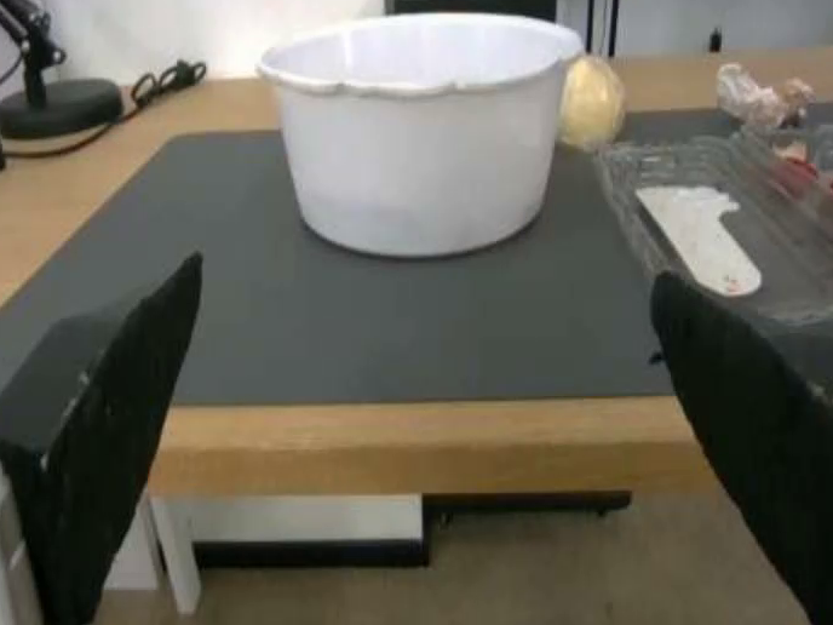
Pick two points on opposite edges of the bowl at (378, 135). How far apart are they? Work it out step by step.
True span ≈ 18.0 cm
Edge pixels: (282, 135), (556, 135)
Span in pixels = 556 - 282 = 274 px
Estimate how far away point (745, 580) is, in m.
1.128
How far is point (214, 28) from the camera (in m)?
0.856
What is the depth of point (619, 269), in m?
0.359
